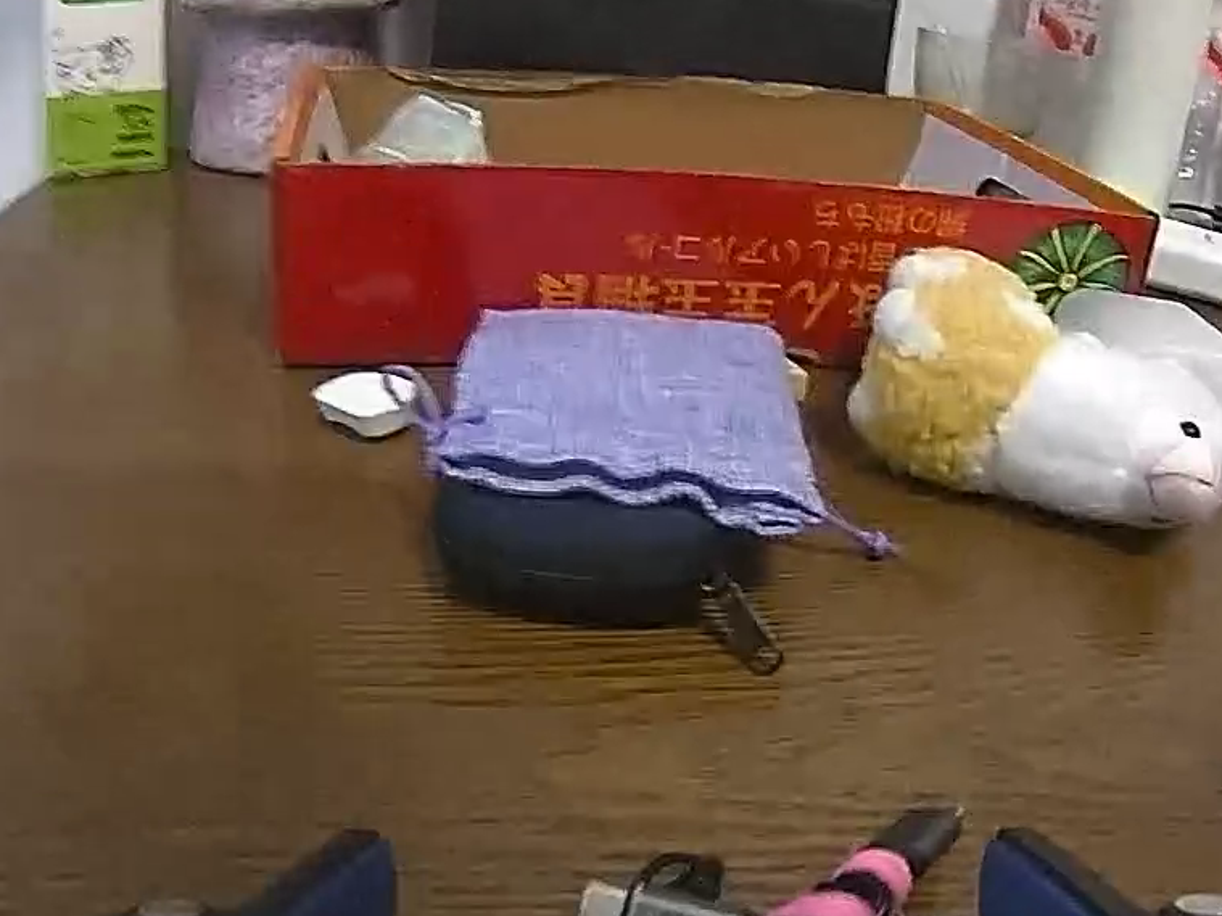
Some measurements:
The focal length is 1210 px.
**Question:** Suppose the picture is reflected across a vertical line. Would the plush hamster then sit to the left or right of the purple pouch?
**Answer:** left

**Question:** Would the plush hamster have to move rightward in the picture to reach its centre?
**Answer:** no

